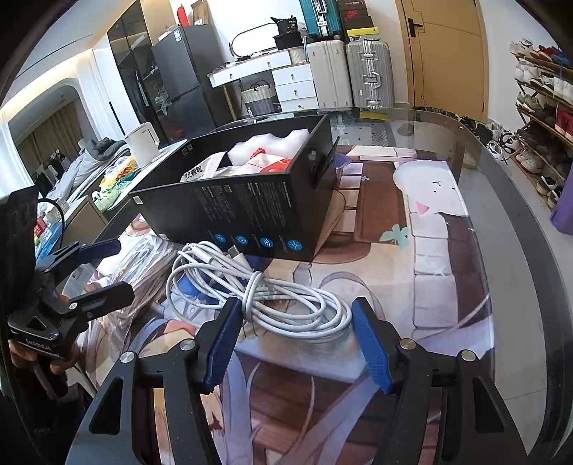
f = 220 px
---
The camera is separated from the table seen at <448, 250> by 0.14 m.
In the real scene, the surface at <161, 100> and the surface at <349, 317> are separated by 3.04 m, point to point.
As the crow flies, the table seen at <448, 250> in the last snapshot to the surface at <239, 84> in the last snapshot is 2.61 m.
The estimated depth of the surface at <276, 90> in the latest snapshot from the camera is 1.59 m.
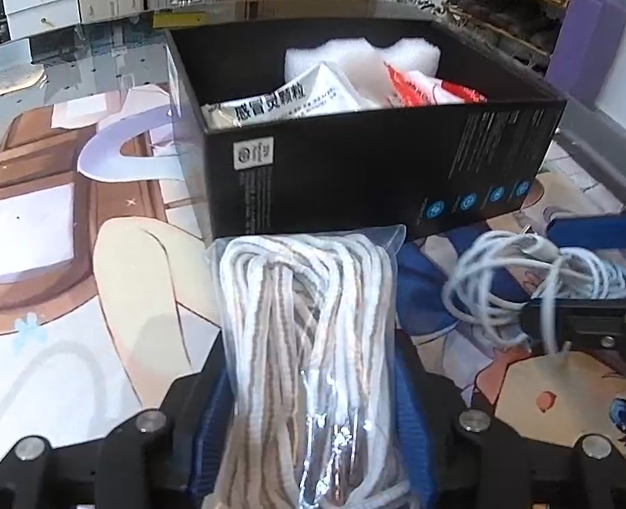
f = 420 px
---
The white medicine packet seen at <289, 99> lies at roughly 0.18 m from the camera.
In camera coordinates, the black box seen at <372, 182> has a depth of 0.16 m.
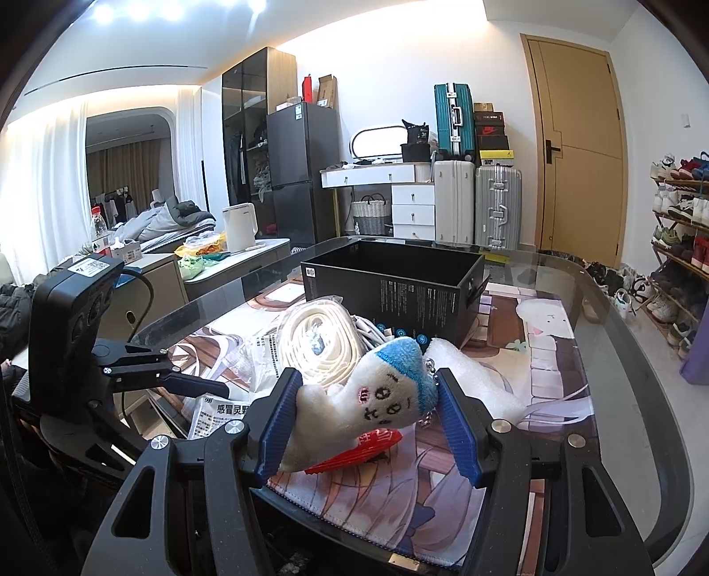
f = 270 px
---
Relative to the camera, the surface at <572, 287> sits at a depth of 0.39 m.
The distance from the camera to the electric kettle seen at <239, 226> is 1.14 m.
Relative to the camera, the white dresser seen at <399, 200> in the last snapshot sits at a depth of 2.03 m.
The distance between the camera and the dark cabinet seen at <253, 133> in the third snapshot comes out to 2.37 m.
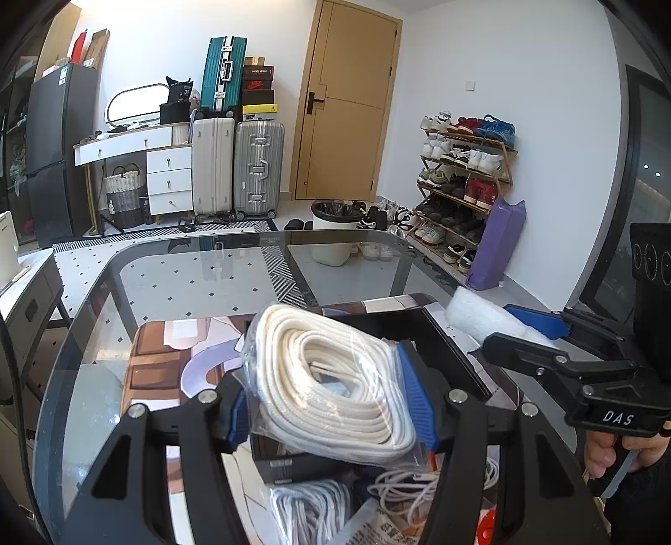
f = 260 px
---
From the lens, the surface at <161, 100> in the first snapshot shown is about 1.84 m away.
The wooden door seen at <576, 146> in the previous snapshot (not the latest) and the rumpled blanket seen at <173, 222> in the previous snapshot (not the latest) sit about 3.30 m from each other.
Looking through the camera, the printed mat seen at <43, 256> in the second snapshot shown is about 0.17 m away.
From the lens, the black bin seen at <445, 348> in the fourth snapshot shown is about 0.21 m away.
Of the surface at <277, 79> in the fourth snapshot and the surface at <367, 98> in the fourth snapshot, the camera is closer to the surface at <277, 79> in the fourth snapshot.
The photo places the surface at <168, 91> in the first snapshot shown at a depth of 1.70 m.
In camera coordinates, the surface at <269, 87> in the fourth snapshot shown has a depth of 1.47 m.
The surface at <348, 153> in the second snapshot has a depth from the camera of 0.14 m.
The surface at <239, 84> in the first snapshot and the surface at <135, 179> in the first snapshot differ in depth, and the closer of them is the surface at <135, 179> in the first snapshot.
